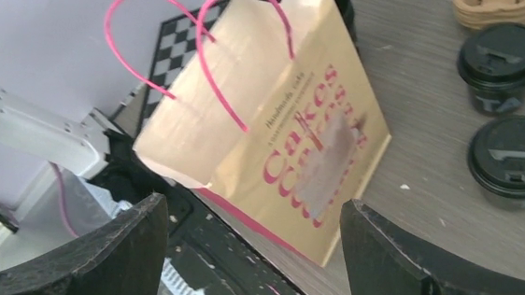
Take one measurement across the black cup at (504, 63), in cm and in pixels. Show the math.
True size ≈ 10.4 cm
Endpoints: (489, 27), (522, 105)
Apparent size = √((522 − 489)² + (105 − 27)²) = 85 px
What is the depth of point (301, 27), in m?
0.367
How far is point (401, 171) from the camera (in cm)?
54.7
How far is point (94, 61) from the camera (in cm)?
86.1
